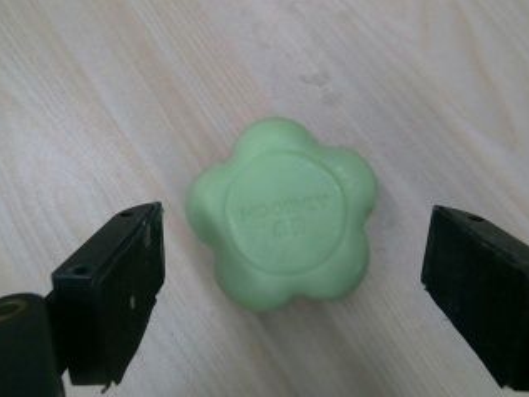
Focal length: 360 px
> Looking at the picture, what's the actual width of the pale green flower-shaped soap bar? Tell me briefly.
Around 5.6 centimeters, I'd say.
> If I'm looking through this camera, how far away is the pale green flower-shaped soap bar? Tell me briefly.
It's 11.3 centimeters away.
